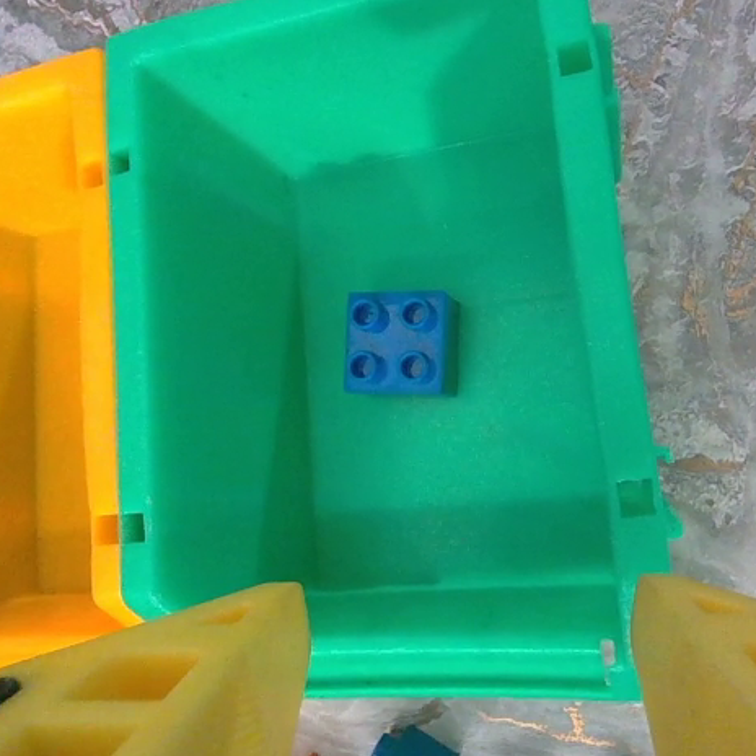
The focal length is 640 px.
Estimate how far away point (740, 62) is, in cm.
19.6
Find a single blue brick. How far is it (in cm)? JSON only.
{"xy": [403, 344], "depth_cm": 19.3}
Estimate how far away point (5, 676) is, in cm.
6.5
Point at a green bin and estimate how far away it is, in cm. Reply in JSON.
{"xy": [217, 303], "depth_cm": 17.7}
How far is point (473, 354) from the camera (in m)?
0.21
